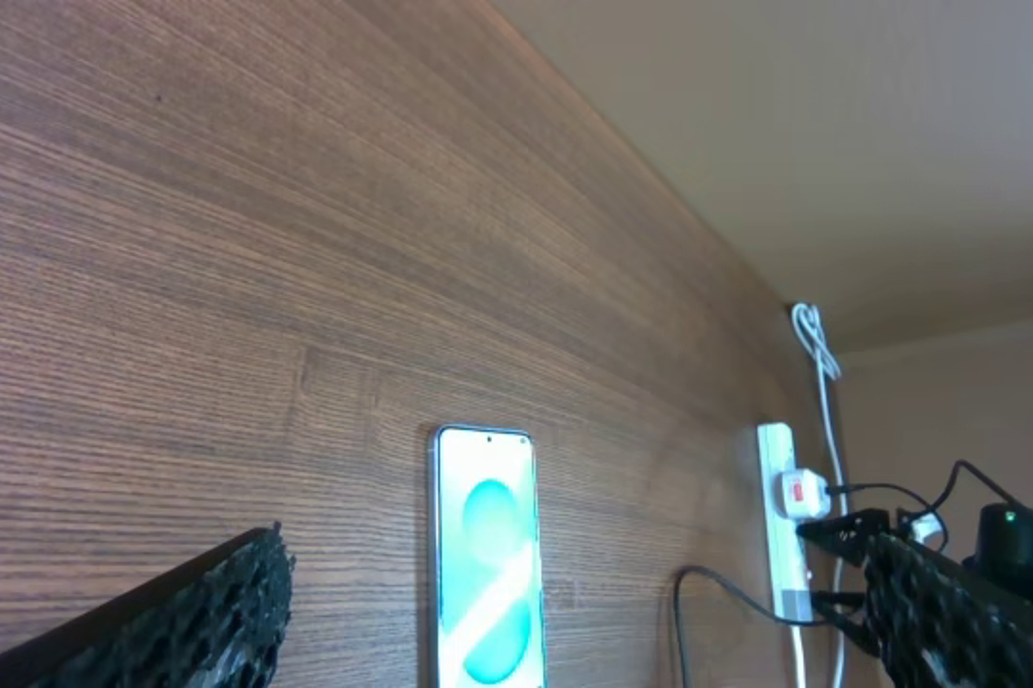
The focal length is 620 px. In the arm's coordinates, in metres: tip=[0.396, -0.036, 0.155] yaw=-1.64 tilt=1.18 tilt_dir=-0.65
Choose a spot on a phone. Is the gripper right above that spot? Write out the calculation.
Phone: at (488, 639)
Where the gripper would land: (135, 589)
Gap right in the picture ~ 0.149 m
Gap up in the picture ~ -0.014 m
Picture right, in the arm's axes = (cos(yaw), sin(yaw)) = (cos(-1.64), sin(-1.64)) = (-0.069, -0.998)
Picture up, in the arm's axes = (-sin(yaw), cos(yaw)) = (0.998, -0.069)
Move = gap right * picture right + gap up * picture up = 0.149 * (-0.069, -0.998) + (-0.014) * (0.998, -0.069) = (-0.024, -0.148) m
Goal = tip + move = (0.396, -0.036) + (-0.024, -0.148) = (0.372, -0.184) m
Length of the move = sqrt((-0.024)**2 + (-0.148)**2) = 0.150 m
Lined up (within 0.02 m)? 0.150 >= 0.02, so no
